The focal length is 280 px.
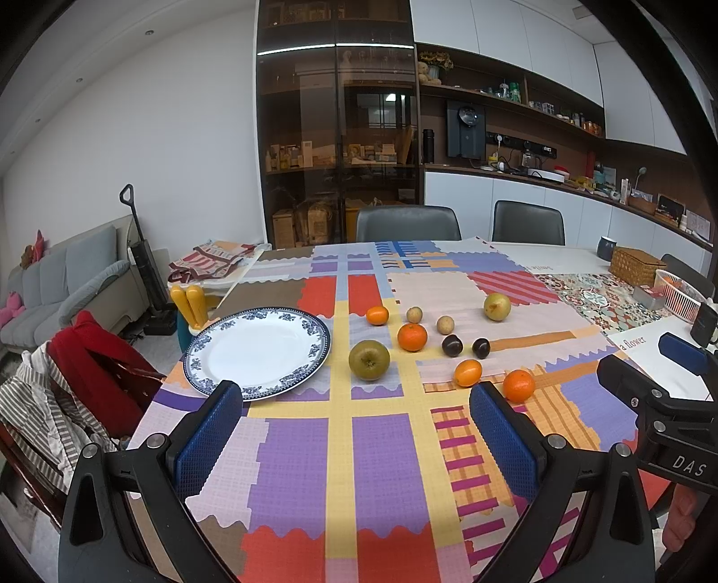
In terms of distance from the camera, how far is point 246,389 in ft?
0.966

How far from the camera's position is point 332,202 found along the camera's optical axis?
1.456 m

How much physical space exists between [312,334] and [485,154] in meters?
1.778

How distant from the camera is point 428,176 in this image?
121.1 cm

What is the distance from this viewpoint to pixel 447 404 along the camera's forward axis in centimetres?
28.4

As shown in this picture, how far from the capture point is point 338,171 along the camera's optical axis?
1.292 m

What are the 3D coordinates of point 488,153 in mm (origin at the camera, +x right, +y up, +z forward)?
(888, 1021, 1493)

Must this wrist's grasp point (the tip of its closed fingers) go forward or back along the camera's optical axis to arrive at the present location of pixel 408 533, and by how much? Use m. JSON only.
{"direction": "forward", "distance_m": 0.031}

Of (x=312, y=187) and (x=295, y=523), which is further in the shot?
(x=312, y=187)

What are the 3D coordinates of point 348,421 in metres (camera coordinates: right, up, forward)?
(-0.008, -0.122, 0.272)

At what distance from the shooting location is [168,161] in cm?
136.6

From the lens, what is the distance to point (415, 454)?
233 mm

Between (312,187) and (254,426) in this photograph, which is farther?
(312,187)

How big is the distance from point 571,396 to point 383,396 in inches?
9.90

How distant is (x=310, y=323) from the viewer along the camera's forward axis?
1.390 feet

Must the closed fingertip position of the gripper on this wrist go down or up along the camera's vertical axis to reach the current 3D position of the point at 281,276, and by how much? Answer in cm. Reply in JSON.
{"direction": "up", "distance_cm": 10.1}

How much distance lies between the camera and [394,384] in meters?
0.319

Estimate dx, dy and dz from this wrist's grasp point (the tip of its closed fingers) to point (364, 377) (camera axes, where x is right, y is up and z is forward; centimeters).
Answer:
(1.0, -4.9, 18.1)

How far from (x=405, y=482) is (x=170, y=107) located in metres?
2.217

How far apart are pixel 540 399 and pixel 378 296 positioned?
33.9cm

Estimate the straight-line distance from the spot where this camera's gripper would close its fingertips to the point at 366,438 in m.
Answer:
0.157

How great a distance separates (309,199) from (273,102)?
24.20 inches

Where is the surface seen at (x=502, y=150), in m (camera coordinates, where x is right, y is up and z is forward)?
(1.000, 1.058, 1.475)

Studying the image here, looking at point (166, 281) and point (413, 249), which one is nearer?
point (413, 249)

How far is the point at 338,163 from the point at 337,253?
0.767 m

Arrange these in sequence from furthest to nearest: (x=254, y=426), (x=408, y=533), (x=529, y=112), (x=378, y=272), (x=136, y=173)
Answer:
1. (x=136, y=173)
2. (x=529, y=112)
3. (x=378, y=272)
4. (x=254, y=426)
5. (x=408, y=533)

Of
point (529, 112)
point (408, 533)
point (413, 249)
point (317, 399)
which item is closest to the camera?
point (408, 533)
